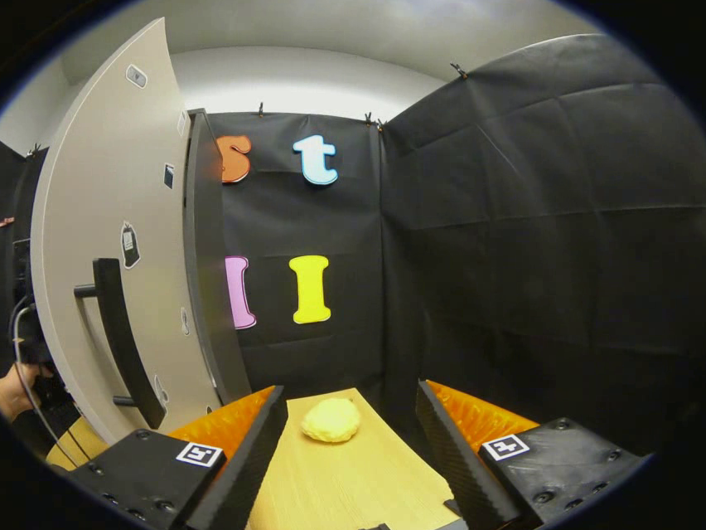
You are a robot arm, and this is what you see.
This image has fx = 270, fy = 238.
* **closer to viewer pixel column 390, row 256 vs pixel column 418, row 357:** pixel column 418, row 357
* **camera range to pixel column 289, row 223 (mm):** 992
* **depth diff pixel column 354, row 134 - pixel column 533, row 303 (mm):** 614
* **pixel column 403, row 246 compared to pixel column 210, row 349, nearer:** pixel column 210, row 349
* **real distance pixel column 210, row 349 to pixel column 533, row 303 (mm):** 695
* **point-to-point distance pixel column 403, row 246–pixel column 354, row 134 (mm):** 672
